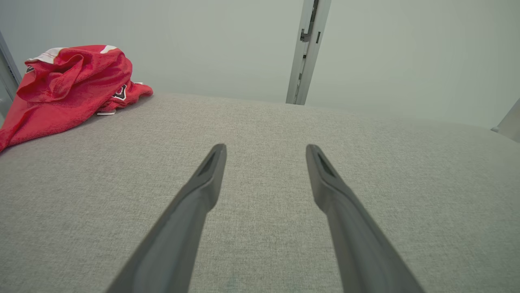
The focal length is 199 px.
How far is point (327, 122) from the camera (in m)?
0.384
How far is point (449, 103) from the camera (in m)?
0.793
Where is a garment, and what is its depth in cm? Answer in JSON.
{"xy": [69, 85], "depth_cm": 27.9}
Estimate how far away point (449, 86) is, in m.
0.751
